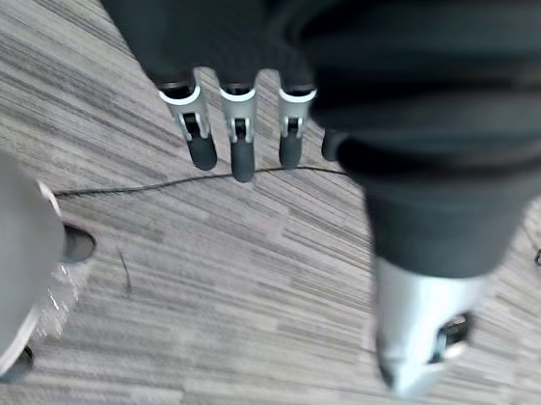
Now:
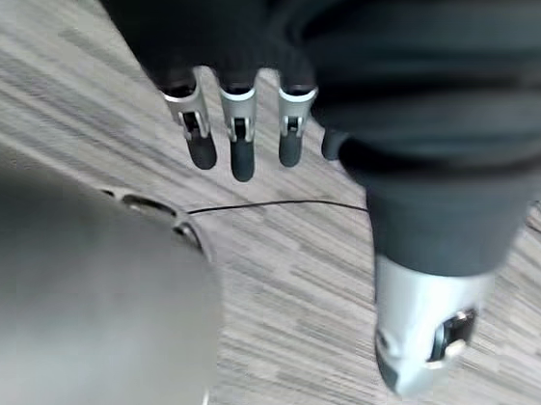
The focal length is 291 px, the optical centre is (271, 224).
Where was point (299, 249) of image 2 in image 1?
[288, 213]
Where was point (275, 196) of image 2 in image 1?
[264, 163]
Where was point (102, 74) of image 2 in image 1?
[82, 41]
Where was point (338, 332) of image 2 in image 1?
[327, 286]
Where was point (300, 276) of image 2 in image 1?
[291, 237]
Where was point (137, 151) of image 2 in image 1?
[126, 122]
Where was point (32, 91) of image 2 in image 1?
[10, 61]
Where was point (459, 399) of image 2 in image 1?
hidden
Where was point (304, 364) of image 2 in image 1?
[298, 316]
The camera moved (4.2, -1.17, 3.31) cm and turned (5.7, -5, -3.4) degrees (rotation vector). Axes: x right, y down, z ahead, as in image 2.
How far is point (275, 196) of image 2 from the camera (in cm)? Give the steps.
Match in image 1: (264, 163)
Lens distortion: small
With the camera's turn undone = (264, 163) rotated by (-5.7, 5, 3.4) degrees = (292, 193)
Disparity in x = 292 - 275 = 17 px
Pixels from centre = 292 - 271 = 21 px
Depth = (focal length * move right - pixels from centre * move ahead) / disparity = (291 * 4.2 - 21 * 3.31) / 17 = (1222.2 - 69.51) / 17 = 1152.69 / 17 = 67.8 cm
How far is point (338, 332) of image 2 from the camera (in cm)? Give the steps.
Match in image 1: (327, 286)
Lens distortion: small
With the camera's turn undone = (327, 286) rotated by (-5.7, 5, 3.4) degrees = (351, 323)
Disparity in x = 351 - 338 = 13 px
Pixels from centre = 351 - 271 = 80 px
Depth = (focal length * move right - pixels from centre * move ahead) / disparity = (291 * 4.2 - 80 * 3.31) / 13 = (1222.2 - 264.8) / 13 = 957.4 / 13 = 73.6 cm
